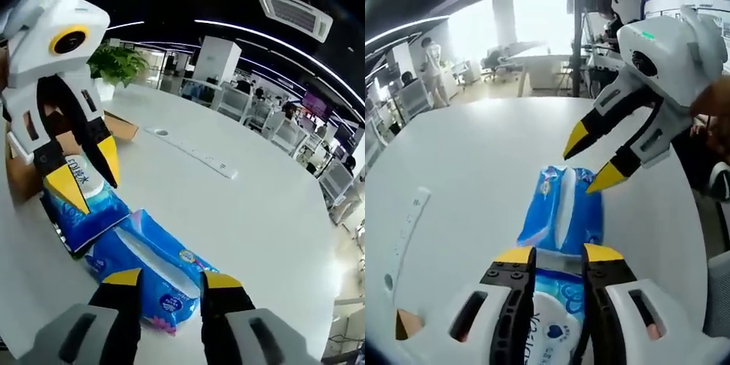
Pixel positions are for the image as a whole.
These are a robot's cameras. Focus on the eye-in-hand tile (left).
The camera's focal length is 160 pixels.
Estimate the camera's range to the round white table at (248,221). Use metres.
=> about 0.301 metres
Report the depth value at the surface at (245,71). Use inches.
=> about 201.9 inches
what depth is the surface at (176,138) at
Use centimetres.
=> about 48.0 centimetres
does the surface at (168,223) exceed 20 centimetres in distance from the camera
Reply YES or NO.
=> YES
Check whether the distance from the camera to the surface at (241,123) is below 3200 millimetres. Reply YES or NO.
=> YES
